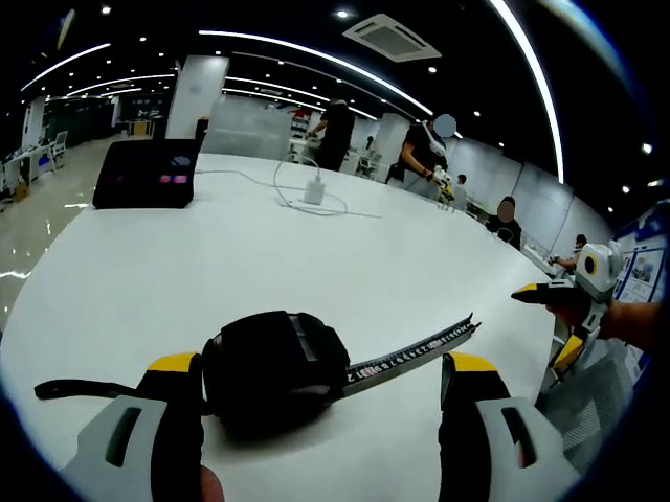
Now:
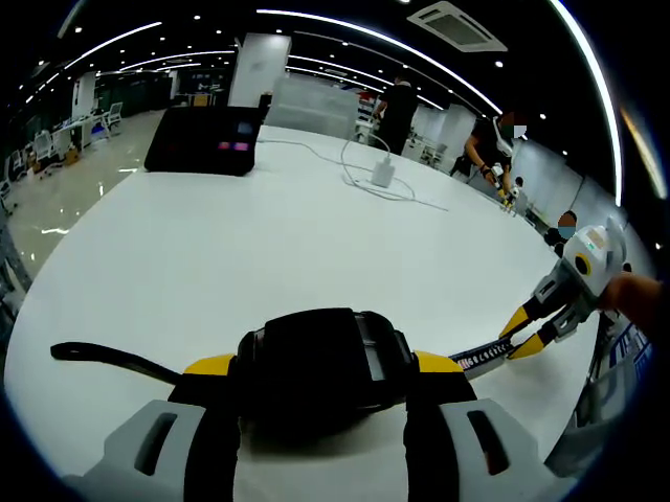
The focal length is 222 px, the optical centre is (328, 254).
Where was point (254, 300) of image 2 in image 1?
[206, 323]
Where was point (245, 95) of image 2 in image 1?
[183, 120]
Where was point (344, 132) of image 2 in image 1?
[278, 152]
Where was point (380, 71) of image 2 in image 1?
[314, 87]
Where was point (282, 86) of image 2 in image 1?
[218, 110]
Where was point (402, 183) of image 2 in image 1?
[334, 198]
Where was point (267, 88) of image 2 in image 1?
[204, 112]
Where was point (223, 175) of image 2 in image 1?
[165, 208]
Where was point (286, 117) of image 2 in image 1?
[222, 141]
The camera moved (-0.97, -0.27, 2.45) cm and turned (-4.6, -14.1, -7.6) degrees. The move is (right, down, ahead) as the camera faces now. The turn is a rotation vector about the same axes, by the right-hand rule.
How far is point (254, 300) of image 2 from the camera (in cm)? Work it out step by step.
In image 1: (206, 323)
Lens distortion: too large to triangulate
Depth by eye ≈ 18.2 cm
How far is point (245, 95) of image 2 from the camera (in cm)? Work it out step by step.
In image 1: (183, 120)
Lens distortion: too large to triangulate
Depth by eye ≈ 304.7 cm
